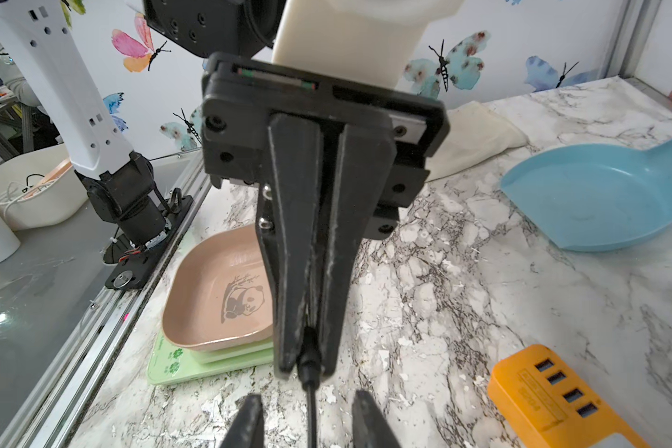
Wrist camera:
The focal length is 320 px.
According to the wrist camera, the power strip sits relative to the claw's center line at 4.1 in down.
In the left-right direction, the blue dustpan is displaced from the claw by 13.1 in to the right.
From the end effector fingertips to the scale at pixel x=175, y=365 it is 10.9 in.
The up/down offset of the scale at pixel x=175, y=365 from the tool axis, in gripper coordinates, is 6.9 in down.
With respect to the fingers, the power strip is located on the right.
